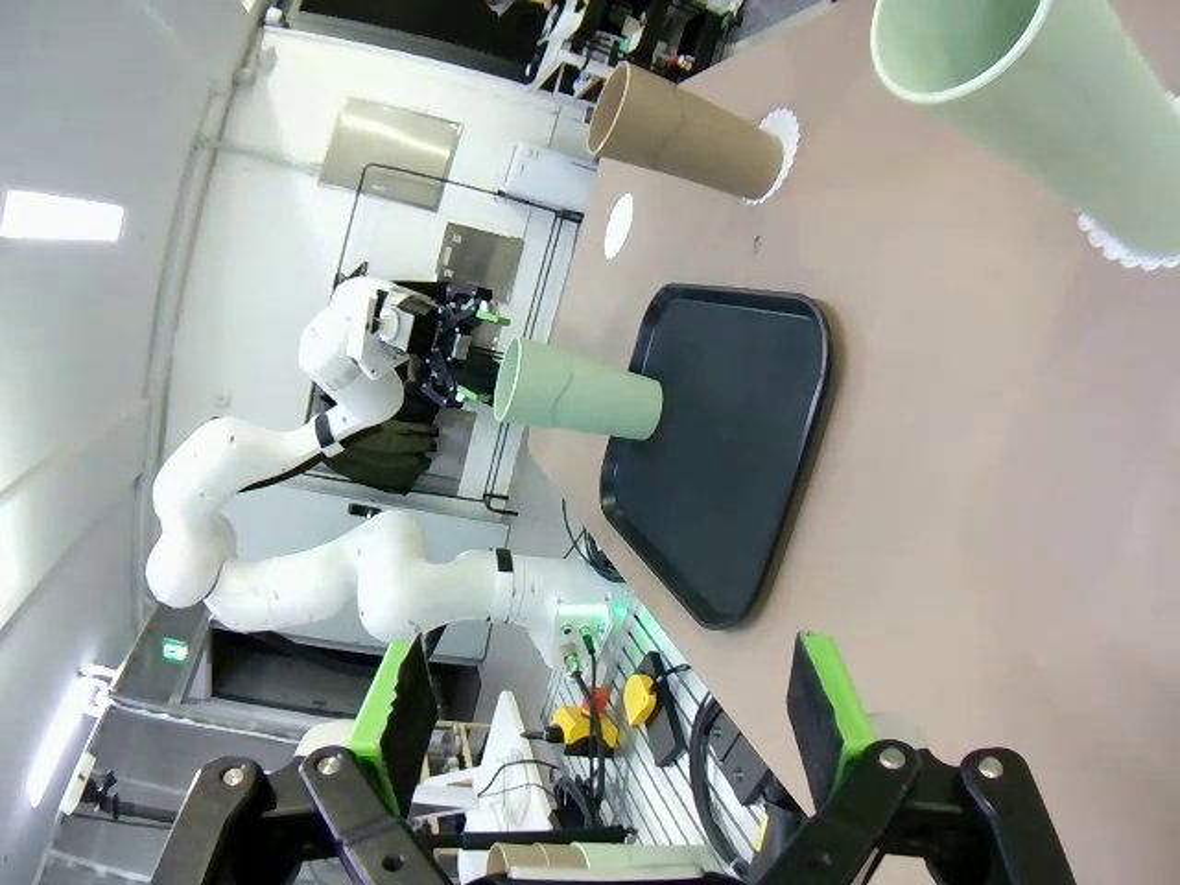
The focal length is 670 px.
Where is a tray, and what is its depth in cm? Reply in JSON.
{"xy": [697, 496], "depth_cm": 58.2}
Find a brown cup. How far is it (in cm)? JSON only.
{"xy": [649, 124], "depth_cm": 48.2}
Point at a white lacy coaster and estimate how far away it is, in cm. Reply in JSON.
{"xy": [780, 120], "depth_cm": 54.1}
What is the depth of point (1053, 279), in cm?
27.4
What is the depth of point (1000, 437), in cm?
30.0
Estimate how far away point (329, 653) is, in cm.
523.3
